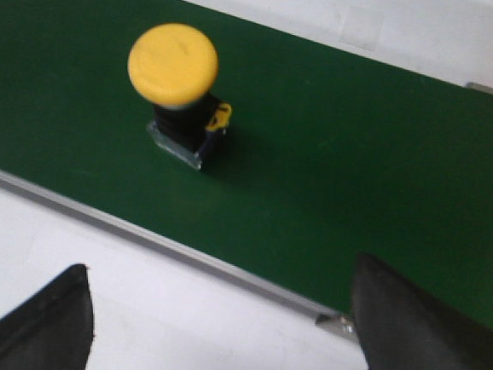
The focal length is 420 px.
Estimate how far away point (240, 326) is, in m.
0.28
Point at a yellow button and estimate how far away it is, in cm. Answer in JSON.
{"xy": [173, 59], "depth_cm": 16.5}
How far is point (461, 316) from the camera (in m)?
0.08
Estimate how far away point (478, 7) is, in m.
0.36
